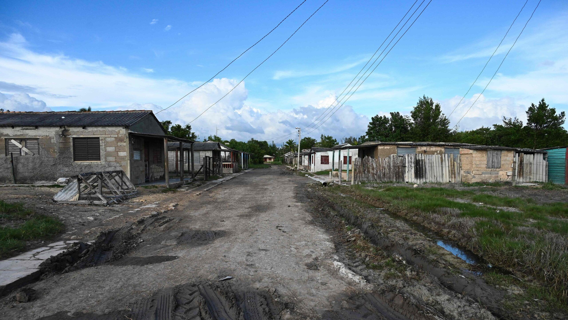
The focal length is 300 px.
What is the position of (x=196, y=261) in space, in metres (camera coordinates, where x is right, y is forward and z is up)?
(-1.39, 4.70, -1.61)

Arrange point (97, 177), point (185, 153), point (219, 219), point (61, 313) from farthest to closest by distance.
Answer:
point (185, 153) > point (97, 177) > point (219, 219) > point (61, 313)

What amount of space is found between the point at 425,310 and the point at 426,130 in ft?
138

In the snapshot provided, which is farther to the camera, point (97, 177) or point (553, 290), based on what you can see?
point (97, 177)

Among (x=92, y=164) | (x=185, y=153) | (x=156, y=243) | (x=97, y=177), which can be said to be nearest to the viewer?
(x=156, y=243)

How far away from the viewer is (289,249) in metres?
5.45

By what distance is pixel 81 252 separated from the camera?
5.05 m

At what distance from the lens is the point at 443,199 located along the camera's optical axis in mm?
9766

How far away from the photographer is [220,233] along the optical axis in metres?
6.52

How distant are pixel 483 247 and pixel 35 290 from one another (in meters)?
6.80

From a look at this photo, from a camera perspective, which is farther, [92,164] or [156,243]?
[92,164]

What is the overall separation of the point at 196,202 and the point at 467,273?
359 inches

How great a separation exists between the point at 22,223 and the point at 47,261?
8.57 ft

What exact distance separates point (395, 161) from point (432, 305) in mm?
14743

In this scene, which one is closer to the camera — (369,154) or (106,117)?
(106,117)

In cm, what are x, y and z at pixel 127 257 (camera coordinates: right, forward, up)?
(-265, 502, -164)

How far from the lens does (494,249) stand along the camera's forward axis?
5004 millimetres

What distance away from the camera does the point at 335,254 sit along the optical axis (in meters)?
5.20

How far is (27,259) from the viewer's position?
455cm

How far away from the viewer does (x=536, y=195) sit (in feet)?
37.3

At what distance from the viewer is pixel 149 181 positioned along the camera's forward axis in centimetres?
1727

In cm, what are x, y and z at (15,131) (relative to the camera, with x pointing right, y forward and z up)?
(-1343, 1483, 144)

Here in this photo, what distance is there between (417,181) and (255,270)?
15.2 meters
